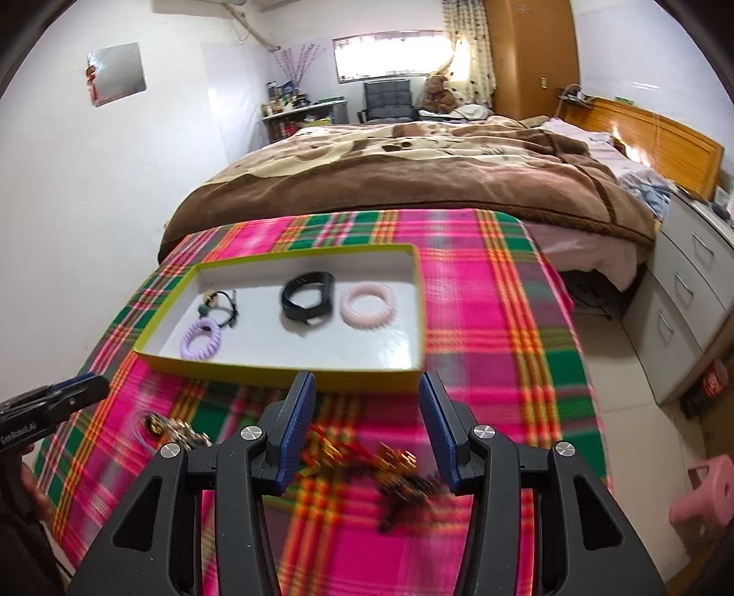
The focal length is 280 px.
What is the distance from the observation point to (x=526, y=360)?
0.195 metres

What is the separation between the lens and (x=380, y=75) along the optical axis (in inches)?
82.13

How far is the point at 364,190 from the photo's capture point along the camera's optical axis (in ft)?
2.287

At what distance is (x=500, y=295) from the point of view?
25.1 centimetres

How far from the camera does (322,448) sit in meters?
0.154

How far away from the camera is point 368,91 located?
212.0 cm

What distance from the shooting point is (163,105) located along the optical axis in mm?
1062

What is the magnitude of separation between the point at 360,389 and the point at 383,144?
41.53 inches

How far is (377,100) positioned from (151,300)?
2.710 m

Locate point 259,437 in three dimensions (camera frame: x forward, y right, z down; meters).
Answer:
(0.074, -0.031, 0.039)

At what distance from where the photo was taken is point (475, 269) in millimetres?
285

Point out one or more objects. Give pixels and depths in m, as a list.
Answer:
- tray [280, 372]: 0.186 m
- brown blanket [413, 179]: 0.693 m

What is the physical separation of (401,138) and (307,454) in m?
1.147

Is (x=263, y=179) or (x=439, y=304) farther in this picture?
(x=263, y=179)

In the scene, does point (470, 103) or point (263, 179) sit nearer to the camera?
point (263, 179)

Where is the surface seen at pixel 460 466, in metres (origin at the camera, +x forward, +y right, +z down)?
(0.068, 0.027, 0.045)

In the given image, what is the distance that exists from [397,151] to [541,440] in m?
0.928

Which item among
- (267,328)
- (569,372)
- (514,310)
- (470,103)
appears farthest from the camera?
(470,103)
